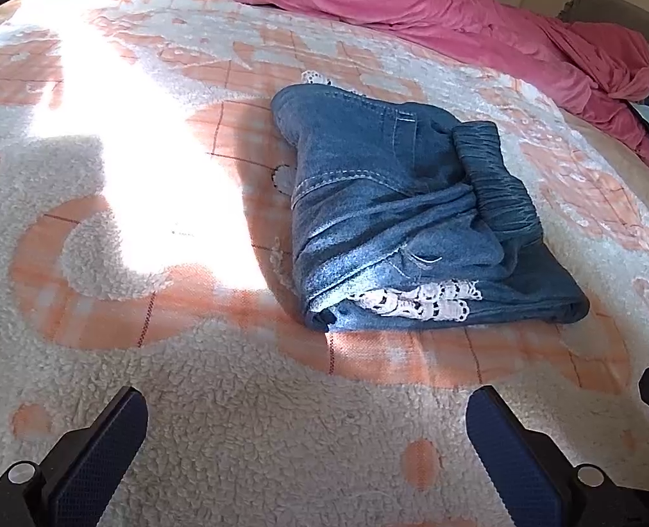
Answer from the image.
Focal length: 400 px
Measured from the camera, the closer of the point at (394,460) and the point at (299,56) is the point at (394,460).
The point at (254,174) sits 0.231 metres from the camera.
Seen from the camera, the point at (430,482) lies at a depth of 0.130 metres.
The distance between the camera and the point at (286,266) comes out to 0.184 metres.
The 3D distance between the point at (299,56) and the point at (254,174) comes to 0.268 metres.
Ranking the point at (43,374) and the point at (136,244) by depth, the farther comes out as the point at (136,244).
